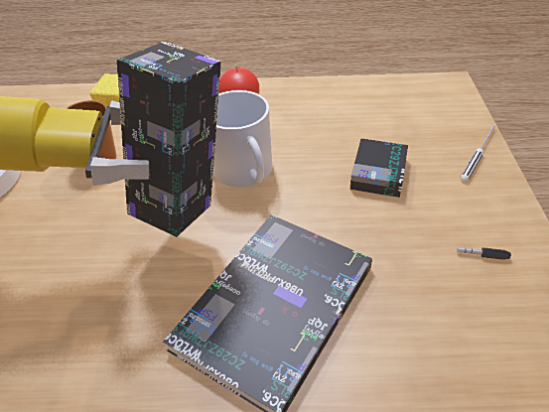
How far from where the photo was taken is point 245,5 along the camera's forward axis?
265.4 centimetres

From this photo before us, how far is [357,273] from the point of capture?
21.33 inches

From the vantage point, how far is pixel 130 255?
0.602 meters

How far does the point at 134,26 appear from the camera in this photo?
252.1 centimetres

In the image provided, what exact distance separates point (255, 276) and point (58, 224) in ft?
0.960

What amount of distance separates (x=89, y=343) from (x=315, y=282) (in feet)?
0.837

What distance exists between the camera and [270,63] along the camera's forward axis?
2199 mm

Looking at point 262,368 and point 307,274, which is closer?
point 262,368

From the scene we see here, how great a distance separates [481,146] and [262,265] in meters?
0.397

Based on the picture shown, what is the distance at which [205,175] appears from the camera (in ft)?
1.777

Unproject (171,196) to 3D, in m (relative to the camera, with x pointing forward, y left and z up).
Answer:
(0.503, 0.109, 0.010)

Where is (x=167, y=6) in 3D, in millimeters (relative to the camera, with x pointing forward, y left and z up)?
(2683, 606, 1127)

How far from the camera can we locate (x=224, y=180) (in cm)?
67.9

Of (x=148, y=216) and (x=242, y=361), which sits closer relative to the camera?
(x=242, y=361)

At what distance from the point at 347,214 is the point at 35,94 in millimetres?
627

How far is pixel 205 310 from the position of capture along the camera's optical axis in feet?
1.698
